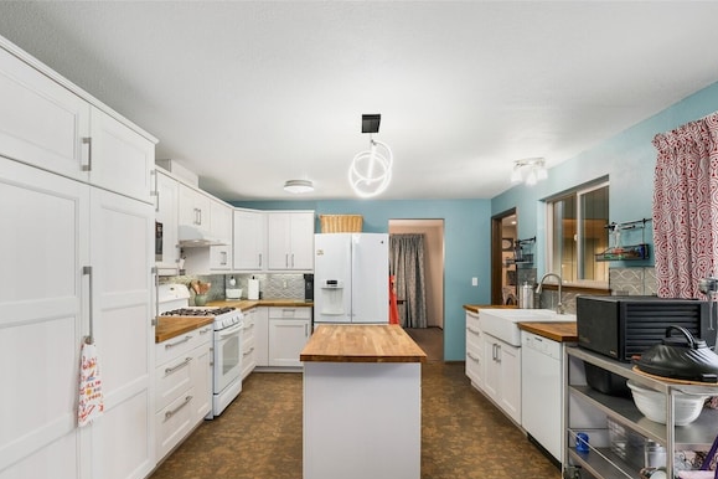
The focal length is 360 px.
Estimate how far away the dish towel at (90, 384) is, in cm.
163.8
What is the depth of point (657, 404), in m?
1.74
